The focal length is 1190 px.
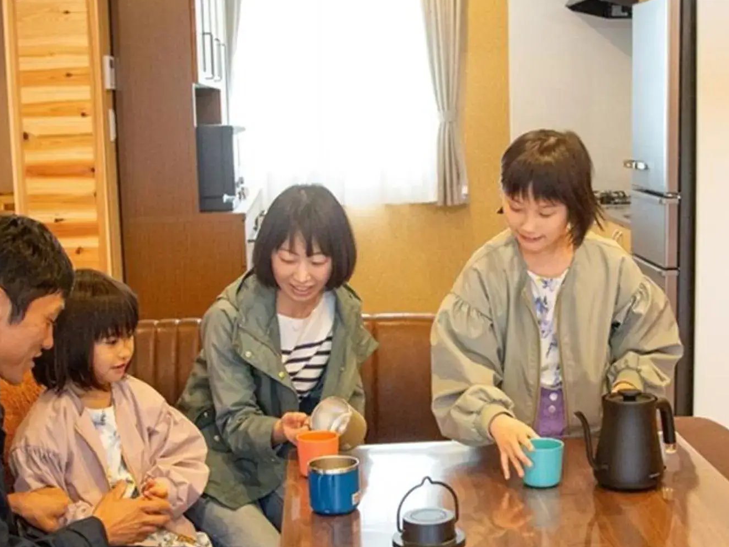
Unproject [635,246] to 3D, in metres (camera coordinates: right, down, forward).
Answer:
(1.27, -0.13, 5.51)

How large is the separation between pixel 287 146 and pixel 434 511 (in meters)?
5.77

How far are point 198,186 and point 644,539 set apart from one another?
125 inches

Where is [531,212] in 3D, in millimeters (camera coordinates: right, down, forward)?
(332, -121, 2363)

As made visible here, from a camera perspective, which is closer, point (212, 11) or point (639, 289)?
point (639, 289)

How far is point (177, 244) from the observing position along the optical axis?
4.71 meters

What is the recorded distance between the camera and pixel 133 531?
2.22 m

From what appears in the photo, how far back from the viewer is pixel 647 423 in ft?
6.73

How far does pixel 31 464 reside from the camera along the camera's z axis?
2379 mm

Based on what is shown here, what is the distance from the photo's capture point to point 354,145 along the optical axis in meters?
7.11

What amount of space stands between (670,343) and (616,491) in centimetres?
48

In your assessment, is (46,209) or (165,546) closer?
(165,546)

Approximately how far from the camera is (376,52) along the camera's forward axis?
7085mm

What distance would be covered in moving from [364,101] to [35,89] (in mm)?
3008

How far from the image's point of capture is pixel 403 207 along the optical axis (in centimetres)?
718

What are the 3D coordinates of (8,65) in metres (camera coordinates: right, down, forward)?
(-1.25, -0.73, 4.25)

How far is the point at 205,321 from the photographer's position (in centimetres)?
277

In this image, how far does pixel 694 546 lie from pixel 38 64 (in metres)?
3.27

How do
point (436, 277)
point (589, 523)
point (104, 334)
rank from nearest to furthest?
point (589, 523)
point (104, 334)
point (436, 277)

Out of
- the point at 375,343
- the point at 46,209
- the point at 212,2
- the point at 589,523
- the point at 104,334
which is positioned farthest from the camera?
the point at 212,2

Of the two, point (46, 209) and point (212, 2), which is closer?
point (46, 209)

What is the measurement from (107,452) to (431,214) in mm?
4906

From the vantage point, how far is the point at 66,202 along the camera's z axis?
440 cm
